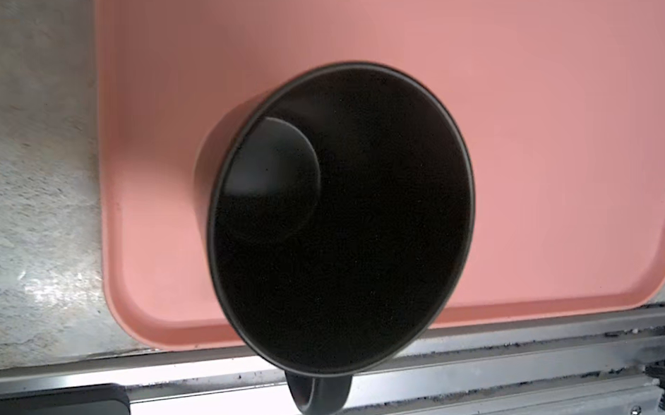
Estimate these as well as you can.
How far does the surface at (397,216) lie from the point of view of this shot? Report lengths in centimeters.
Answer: 18.8 centimeters.
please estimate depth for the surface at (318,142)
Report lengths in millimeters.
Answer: 225 millimeters.
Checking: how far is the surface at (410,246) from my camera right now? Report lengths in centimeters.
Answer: 18.0 centimeters.
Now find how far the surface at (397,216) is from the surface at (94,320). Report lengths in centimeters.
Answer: 15.0 centimeters.
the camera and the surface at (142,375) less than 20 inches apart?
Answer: Yes.
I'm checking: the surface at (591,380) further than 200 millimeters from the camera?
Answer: Yes.
